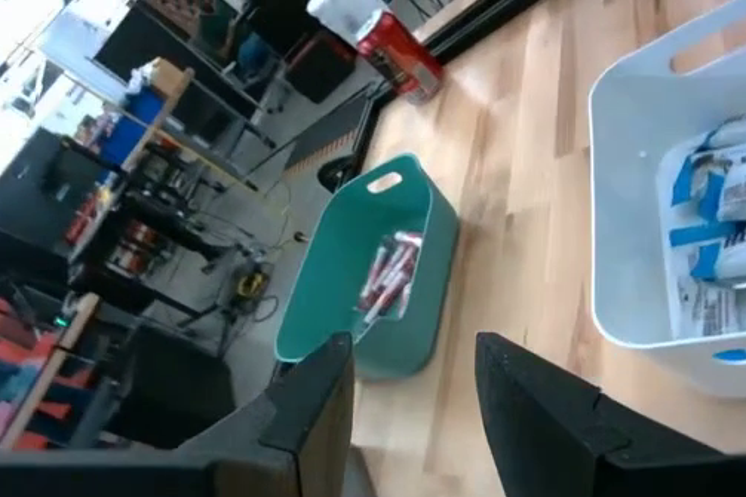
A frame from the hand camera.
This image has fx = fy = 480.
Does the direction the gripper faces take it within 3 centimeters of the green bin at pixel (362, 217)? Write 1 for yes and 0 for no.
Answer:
0
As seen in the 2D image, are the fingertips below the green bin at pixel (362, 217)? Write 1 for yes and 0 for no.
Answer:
1
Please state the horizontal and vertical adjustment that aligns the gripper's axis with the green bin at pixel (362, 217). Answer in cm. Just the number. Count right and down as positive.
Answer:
-2.2, 7.3
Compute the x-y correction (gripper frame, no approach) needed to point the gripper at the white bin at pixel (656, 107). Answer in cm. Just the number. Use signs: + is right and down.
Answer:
17.0, -4.8
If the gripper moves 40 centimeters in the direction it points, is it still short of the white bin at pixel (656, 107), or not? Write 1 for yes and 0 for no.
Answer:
0
